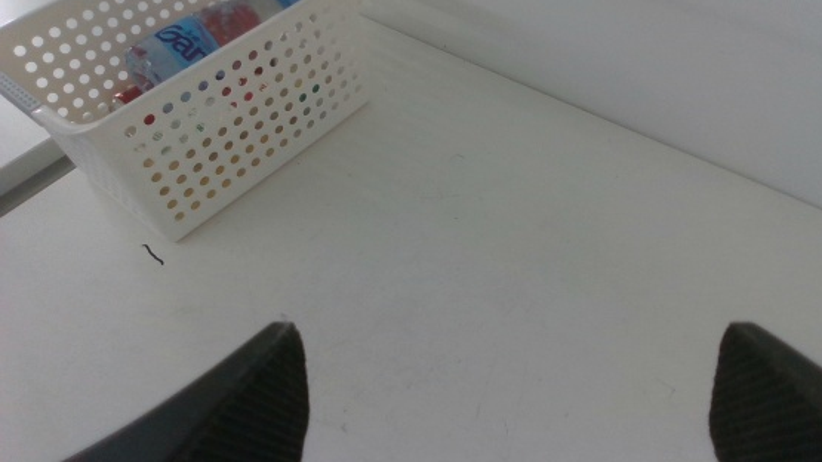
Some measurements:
1. Measure the sideways offset of the basket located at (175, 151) from the jaws. (Unit: centimetres)
23.0 cm left
2. Would the hand remain short of the basket following a 90 cm forward move along its axis?
No
